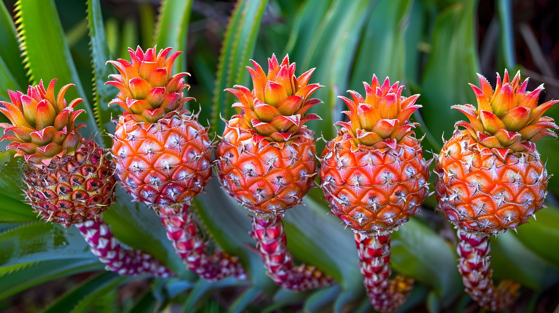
Calculate the distance from the small pineapple fruit at (272,163) to the red pineapple fruit at (165,154). Answer in millimeters. Roughly is fine. Answer: 75
Camera distance of the red pineapple fruit at (165,154)? Answer in millimeters. Roughly is fine. Answer: 359
Give me the depth of the small pineapple fruit at (272,163). Answer in millimeters. Roughly is fine. Answer: 355
How far is point (238,186) from where the picture was taken? Answer in millimeters. Roughly is fine. Answer: 371
Checking: how far is the pineapple crown at (277,101) from my camera right now? Answer in millimeters. Roughly is fine. Answer: 355
Depth of point (381,194) from the viewer? Answer in millimeters. Roughly is fine. Answer: 355
